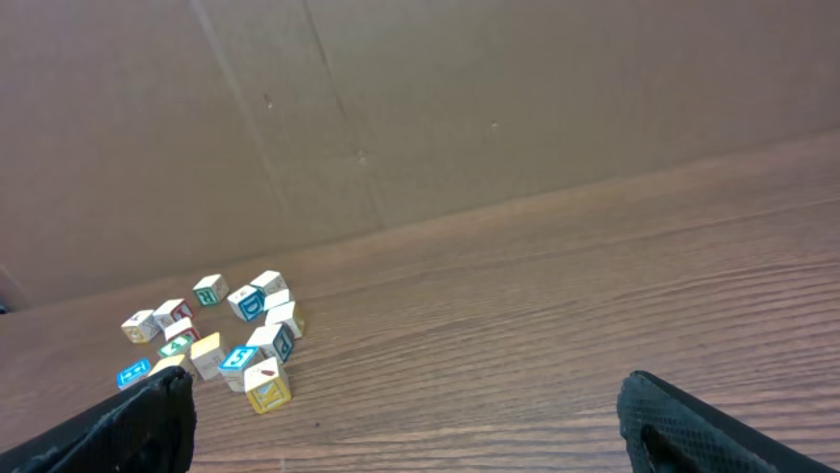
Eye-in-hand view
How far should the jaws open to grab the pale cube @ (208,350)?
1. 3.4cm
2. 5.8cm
1. 3.4cm
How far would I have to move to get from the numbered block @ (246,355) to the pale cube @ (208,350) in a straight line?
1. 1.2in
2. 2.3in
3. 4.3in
2. 2.3in
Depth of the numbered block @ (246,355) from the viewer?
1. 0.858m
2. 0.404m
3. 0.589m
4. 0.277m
2. 0.404m
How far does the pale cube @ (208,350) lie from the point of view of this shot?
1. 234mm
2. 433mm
2. 433mm
